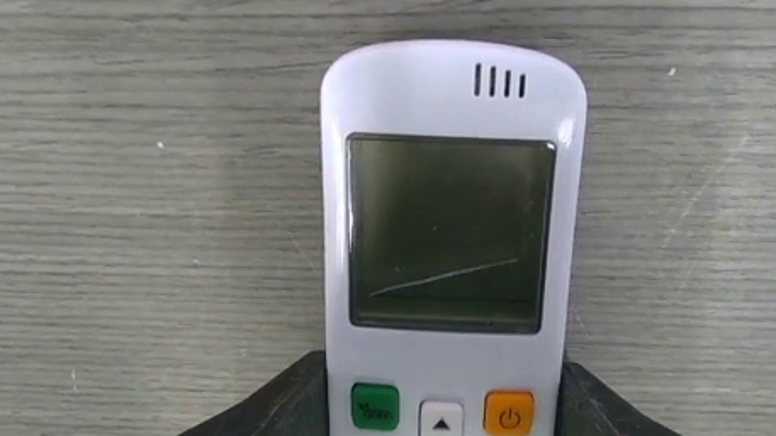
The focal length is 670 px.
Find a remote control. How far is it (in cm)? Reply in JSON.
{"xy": [454, 139], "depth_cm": 11.6}
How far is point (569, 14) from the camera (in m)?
0.128
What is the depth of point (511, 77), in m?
0.112
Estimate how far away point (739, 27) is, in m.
0.128
